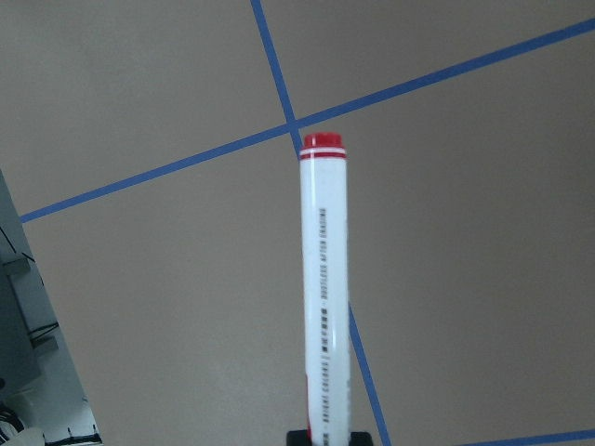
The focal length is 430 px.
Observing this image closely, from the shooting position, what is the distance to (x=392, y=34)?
0.427m

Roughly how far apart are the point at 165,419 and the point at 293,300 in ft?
0.837

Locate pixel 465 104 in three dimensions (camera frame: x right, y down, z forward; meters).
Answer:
(0.164, -0.118, 0.423)

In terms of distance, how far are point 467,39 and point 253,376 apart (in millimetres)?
443

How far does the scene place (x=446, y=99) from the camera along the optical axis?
426 millimetres

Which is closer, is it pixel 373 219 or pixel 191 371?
pixel 373 219

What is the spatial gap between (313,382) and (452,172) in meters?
0.355

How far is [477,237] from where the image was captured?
0.443m

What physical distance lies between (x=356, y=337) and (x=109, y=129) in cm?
38.4

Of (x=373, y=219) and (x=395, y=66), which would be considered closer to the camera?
(x=395, y=66)

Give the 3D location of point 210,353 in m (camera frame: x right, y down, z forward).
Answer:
(-0.109, 0.162, 0.544)

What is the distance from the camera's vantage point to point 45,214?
1.856ft

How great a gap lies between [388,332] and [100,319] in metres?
0.375

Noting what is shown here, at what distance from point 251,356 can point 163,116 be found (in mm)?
306

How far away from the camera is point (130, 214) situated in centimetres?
53.5

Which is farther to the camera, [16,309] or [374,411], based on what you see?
[16,309]

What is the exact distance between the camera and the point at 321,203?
0.414ft

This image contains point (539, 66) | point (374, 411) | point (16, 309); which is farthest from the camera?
point (16, 309)

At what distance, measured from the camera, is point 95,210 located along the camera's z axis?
54.7 cm

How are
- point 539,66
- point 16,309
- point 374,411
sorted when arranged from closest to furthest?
point 539,66
point 374,411
point 16,309

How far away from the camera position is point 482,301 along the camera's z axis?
0.452 metres

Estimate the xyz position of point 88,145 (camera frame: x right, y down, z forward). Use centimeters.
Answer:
(-25.8, -9.8, 53.2)

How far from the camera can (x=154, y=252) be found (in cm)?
53.7
